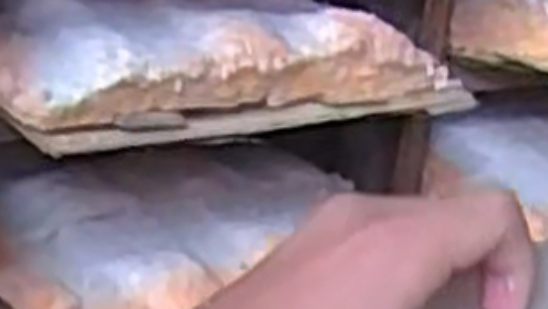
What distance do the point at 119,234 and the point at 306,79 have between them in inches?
4.38

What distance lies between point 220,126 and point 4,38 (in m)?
0.098

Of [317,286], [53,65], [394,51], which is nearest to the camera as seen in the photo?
[317,286]

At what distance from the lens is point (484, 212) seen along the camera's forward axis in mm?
341

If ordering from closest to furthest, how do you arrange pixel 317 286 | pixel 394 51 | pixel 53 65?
pixel 317 286, pixel 53 65, pixel 394 51

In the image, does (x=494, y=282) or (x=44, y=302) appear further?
(x=44, y=302)

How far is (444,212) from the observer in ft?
1.111

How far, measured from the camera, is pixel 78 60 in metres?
0.497

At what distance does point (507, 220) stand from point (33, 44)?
0.231 metres

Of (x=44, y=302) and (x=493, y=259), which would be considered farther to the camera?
(x=44, y=302)

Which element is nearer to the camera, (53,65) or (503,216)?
(503,216)

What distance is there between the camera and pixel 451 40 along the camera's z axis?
707mm

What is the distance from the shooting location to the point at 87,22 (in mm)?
531

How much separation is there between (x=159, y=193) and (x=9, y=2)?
119 mm

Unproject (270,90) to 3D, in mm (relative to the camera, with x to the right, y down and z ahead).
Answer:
(-2, -26, 540)

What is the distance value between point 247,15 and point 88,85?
0.098 metres

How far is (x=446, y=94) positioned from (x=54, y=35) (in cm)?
18.5

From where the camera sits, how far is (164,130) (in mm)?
516

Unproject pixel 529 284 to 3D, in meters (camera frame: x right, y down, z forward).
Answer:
(0.068, 0.035, 0.359)

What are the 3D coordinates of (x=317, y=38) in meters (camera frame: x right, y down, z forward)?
(0.018, -0.050, 0.561)

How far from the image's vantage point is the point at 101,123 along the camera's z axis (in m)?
0.499

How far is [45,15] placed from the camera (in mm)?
538

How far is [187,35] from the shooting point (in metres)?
0.529
